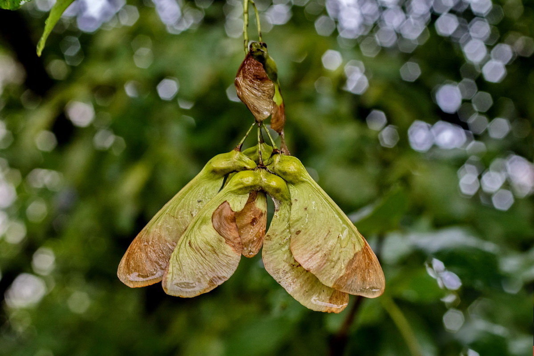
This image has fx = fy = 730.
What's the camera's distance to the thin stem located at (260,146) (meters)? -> I'd estimate 0.156 meters.
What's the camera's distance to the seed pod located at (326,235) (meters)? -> I'd estimate 0.151 meters.
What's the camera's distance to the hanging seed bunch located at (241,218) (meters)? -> I'd estimate 0.153 meters.
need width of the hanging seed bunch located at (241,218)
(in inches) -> The hanging seed bunch located at (241,218): about 1.9 inches.
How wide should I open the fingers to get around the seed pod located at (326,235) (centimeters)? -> Looks like 1.4 centimeters.
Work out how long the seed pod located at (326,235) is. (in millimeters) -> About 35 millimeters, I think.
